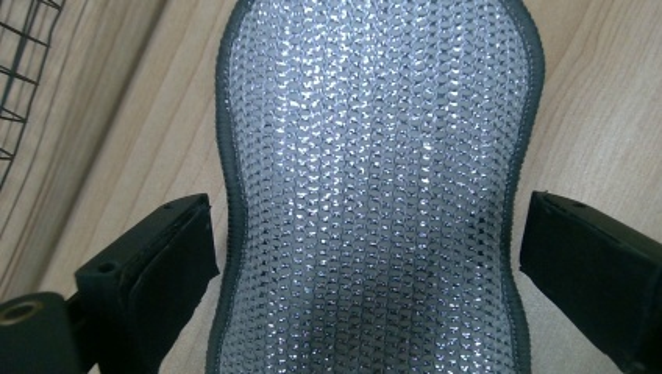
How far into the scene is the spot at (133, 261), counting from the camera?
Approximately 61 mm
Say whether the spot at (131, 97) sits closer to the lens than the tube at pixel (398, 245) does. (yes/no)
No tube in this image
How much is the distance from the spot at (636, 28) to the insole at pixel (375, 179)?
Approximately 105 mm
